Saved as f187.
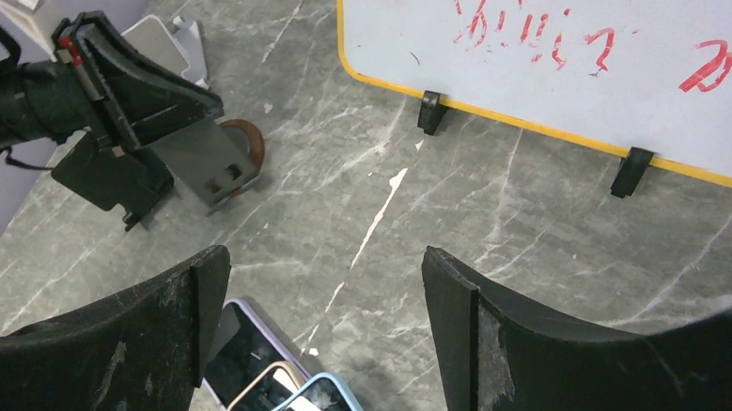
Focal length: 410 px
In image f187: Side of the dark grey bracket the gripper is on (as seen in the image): right
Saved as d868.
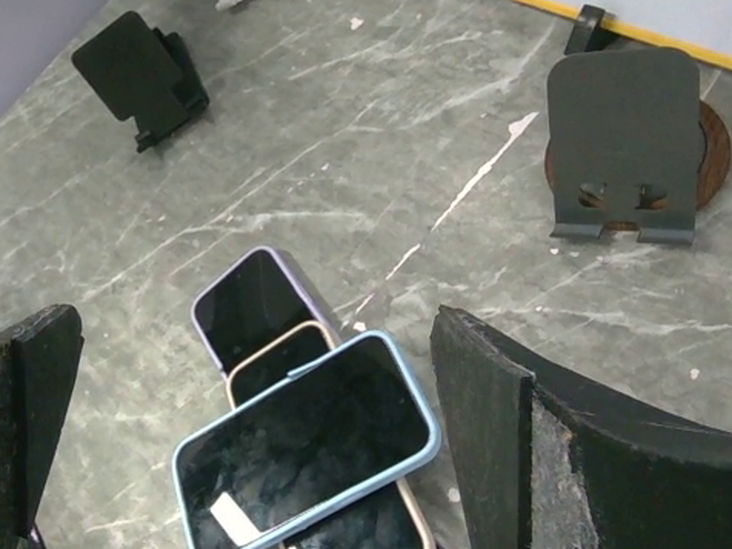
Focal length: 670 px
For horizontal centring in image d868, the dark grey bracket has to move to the left.
